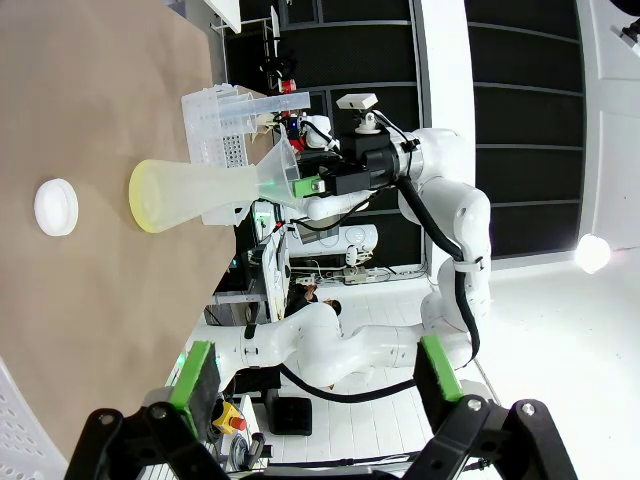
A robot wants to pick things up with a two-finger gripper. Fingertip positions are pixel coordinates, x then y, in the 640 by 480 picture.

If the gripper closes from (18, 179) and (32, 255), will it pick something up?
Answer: No

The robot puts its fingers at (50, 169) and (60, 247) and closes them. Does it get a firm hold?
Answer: Yes

